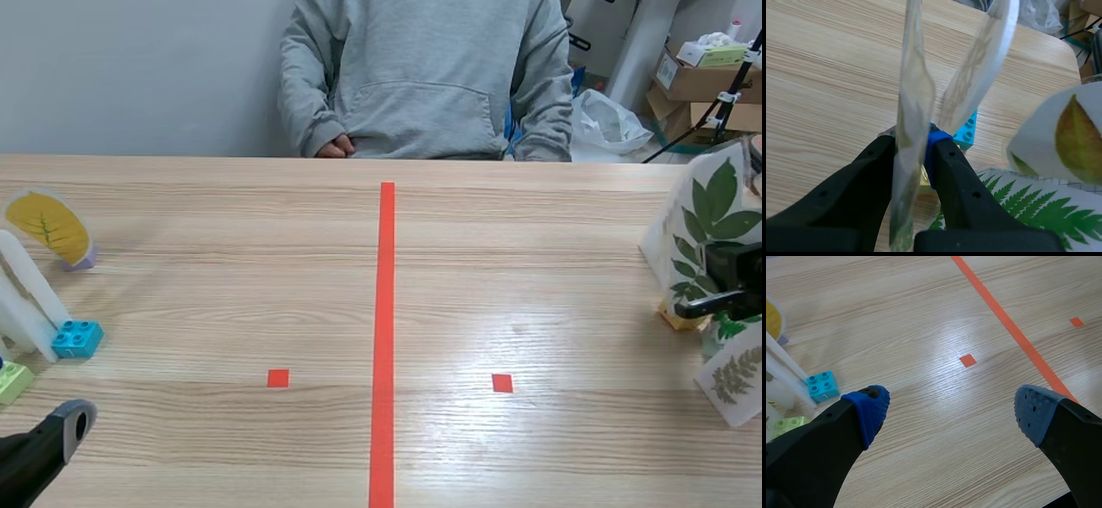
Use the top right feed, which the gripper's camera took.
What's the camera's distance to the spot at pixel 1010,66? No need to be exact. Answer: 319 mm.
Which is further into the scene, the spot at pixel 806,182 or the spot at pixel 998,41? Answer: The spot at pixel 806,182.
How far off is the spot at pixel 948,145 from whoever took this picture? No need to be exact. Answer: 103 mm.
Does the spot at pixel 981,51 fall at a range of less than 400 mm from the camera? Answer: Yes.
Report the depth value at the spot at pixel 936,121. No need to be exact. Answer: 246 mm.
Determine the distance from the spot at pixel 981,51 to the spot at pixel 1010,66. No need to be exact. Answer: 189 mm.
